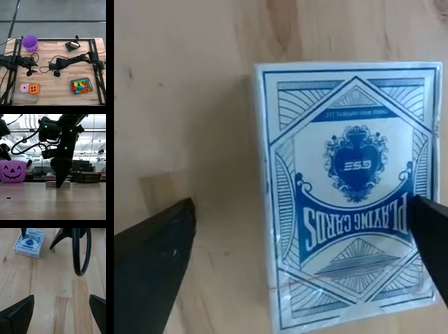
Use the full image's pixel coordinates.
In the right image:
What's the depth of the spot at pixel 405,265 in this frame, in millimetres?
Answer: 97mm.
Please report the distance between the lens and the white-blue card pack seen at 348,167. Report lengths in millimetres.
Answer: 87mm.
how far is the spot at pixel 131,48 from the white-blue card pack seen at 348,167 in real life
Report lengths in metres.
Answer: 0.070m.
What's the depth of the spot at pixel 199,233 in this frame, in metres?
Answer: 0.099m.
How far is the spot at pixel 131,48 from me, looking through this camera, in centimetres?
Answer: 8.5cm.
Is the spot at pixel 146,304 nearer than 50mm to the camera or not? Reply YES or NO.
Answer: NO.
